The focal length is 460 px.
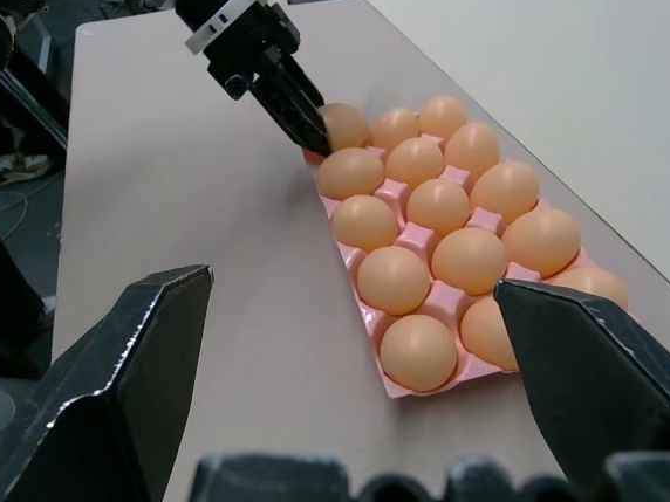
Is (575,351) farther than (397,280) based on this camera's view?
No

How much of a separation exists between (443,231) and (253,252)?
131mm

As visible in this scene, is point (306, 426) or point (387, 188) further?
point (387, 188)

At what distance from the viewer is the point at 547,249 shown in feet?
0.83

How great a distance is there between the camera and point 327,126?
0.34 metres

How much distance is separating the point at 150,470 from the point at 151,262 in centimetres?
28.5

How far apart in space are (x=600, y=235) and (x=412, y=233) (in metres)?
0.14

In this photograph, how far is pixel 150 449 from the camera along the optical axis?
6.6 cm

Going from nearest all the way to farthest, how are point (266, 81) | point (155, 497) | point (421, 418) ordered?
point (155, 497), point (421, 418), point (266, 81)

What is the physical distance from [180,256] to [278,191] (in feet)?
0.30

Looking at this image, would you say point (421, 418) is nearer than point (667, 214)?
Yes

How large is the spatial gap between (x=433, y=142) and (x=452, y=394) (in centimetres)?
18.6

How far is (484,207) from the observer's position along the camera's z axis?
288 mm

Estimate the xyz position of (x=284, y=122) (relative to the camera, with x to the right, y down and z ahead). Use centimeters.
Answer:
(-3.7, -9.2, 33.0)

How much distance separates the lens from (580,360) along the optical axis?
0.244ft

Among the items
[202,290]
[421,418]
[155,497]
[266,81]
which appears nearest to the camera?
[155,497]

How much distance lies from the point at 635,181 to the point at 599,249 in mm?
88

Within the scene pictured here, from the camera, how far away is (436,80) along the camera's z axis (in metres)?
0.47

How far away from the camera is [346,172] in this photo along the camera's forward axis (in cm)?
32.0

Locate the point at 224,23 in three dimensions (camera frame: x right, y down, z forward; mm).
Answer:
(-67, -138, 280)

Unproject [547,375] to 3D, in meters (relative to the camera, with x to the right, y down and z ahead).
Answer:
(0.038, 0.023, 0.085)

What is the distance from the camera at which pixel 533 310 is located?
90 mm

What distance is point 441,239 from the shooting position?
287mm
